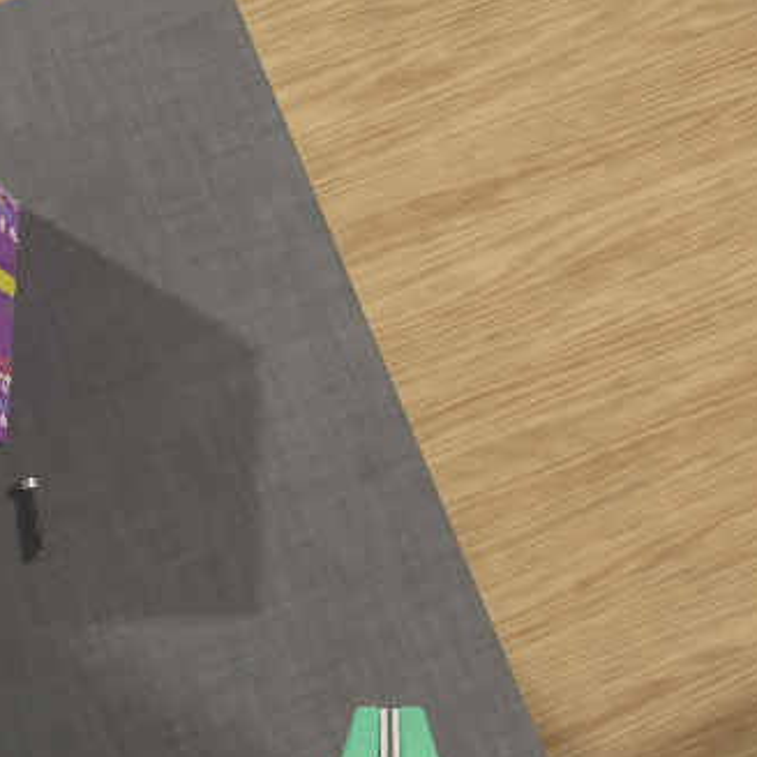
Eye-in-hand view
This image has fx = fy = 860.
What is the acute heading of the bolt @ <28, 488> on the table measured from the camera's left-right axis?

77 degrees.

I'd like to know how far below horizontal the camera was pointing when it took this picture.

80 degrees.

